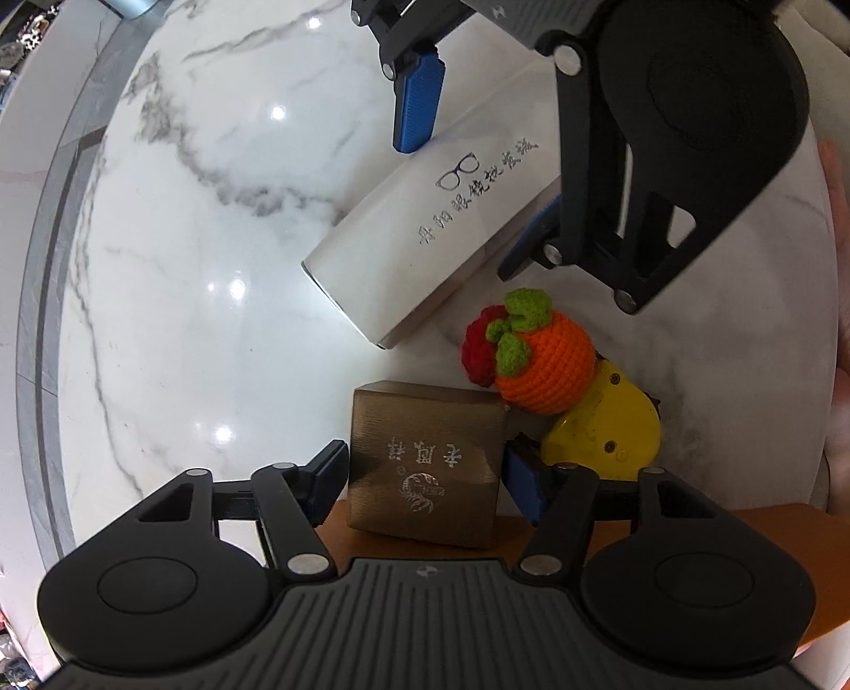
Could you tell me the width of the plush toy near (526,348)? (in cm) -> ~5.1 centimetres
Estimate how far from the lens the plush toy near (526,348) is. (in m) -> ~0.139 metres
